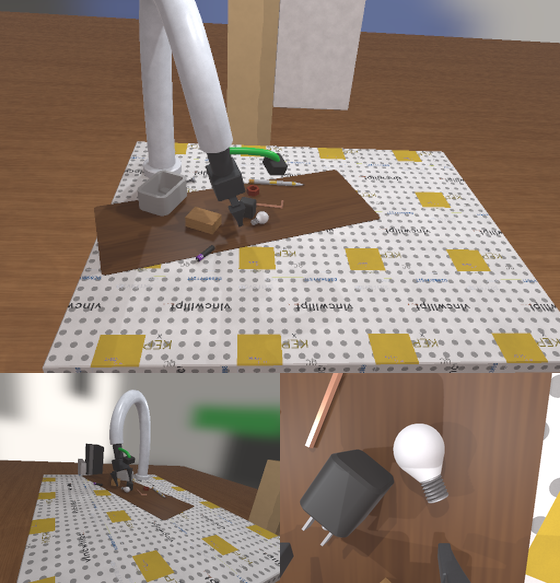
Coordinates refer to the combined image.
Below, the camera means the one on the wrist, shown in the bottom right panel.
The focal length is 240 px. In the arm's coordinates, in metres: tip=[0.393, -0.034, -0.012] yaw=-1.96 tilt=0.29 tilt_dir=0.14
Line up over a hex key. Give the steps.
Hex key: at (335, 378)
Spot straight below the gripper: (376, 533)
Error right in the picture: about -0.019 m
Error up in the picture: about 0.091 m
Picture right, in the arm's axes = (cos(yaw), sin(yaw)) = (cos(-1.96), sin(-1.96)) = (-0.379, -0.925)
Picture up, in the arm's axes = (-sin(yaw), cos(yaw)) = (0.925, -0.379)
Move = error right * picture right + error up * picture up = -0.019 * (-0.379, -0.925) + 0.091 * (0.925, -0.379) = (0.091, -0.017) m
Goal = tip + move = (0.393, -0.034) + (0.091, -0.017) = (0.484, -0.051) m
Length of the move = sqrt(0.091^2 + (-0.017)^2) = 0.093 m
Already lined up (within 0.02 m)? 0.093 >= 0.02, so no
